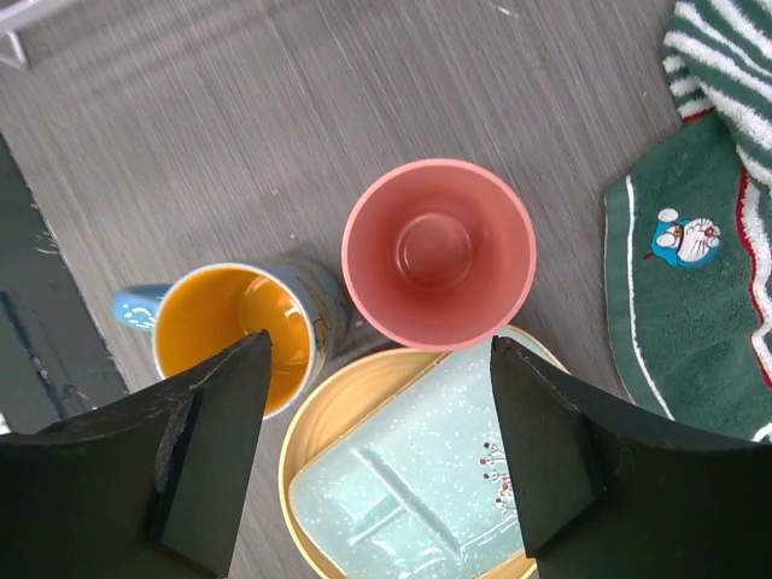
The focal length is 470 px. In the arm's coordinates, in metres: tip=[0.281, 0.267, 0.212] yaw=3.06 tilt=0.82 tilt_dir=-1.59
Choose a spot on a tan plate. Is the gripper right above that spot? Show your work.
Tan plate: pixel (296, 448)
Where the gripper would land: (392, 317)
Error right in the picture ≈ -0.074 m
Error up in the picture ≈ -0.106 m
Picture right, in the arm's axes = (cos(yaw), sin(yaw)) = (cos(3.06), sin(3.06)) = (-0.997, 0.082)
Picture up, in the arm's axes = (-sin(yaw), cos(yaw)) = (-0.082, -0.997)
Move = error right × picture right + error up × picture up = -0.074 × (-0.997, 0.082) + (-0.106) × (-0.082, -0.997) = (0.082, 0.100) m
Target = tip + move = (0.281, 0.267) + (0.082, 0.100) = (0.363, 0.367) m
Distance to move = √(0.082² + 0.100²) = 0.129 m
Lined up (within 0.02 m)? 0.129 ≥ 0.02, so no
